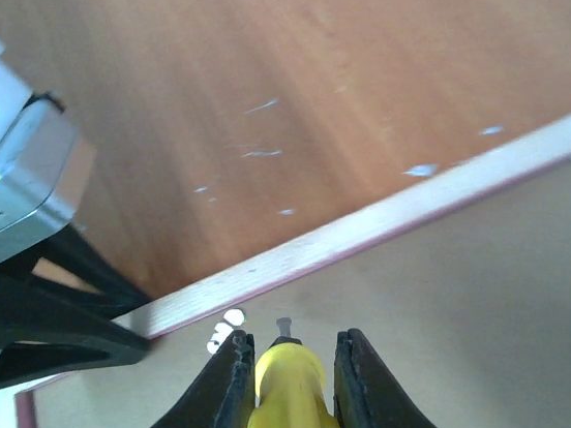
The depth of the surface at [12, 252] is 12 centimeters.
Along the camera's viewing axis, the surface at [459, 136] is 20 centimeters out.
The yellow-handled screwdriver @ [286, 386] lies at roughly 9 centimeters from the camera.
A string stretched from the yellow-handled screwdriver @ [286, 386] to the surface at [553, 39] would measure 21 centimeters.
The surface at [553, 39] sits 20 centimeters from the camera.
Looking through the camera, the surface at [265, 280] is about 19 centimeters away.
